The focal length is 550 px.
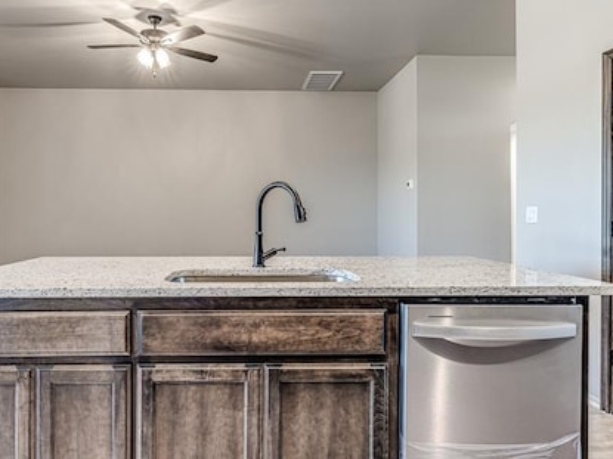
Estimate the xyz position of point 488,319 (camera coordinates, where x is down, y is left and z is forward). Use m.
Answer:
(0.28, -0.56, 1.76)

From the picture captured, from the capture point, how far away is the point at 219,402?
5.72ft

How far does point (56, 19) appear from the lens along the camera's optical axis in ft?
15.3

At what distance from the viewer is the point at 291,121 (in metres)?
7.61

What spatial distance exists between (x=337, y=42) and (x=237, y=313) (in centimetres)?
434

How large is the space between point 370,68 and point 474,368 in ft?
17.3

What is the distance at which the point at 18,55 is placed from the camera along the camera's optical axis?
5.74 m

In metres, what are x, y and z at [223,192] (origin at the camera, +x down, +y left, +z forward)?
(-0.51, 1.14, 7.55)

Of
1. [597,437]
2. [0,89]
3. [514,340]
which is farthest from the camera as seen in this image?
[0,89]

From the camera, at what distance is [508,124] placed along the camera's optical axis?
20.2 ft

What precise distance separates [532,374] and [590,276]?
174 centimetres

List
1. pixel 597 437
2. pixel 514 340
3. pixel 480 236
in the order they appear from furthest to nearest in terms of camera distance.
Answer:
pixel 480 236
pixel 597 437
pixel 514 340

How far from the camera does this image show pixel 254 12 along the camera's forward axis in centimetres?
463

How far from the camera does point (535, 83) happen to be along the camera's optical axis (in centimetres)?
383

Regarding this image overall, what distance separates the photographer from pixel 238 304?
5.69 ft

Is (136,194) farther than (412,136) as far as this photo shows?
Yes

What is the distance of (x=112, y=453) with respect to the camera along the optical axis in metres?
1.71

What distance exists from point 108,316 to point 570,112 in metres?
2.97

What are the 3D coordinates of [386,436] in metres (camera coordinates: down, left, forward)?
(0.66, -0.25, 1.78)

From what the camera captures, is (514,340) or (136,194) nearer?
(514,340)

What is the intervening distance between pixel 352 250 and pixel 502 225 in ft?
7.27

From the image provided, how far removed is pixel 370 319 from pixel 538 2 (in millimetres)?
3027

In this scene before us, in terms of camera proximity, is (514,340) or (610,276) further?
(610,276)
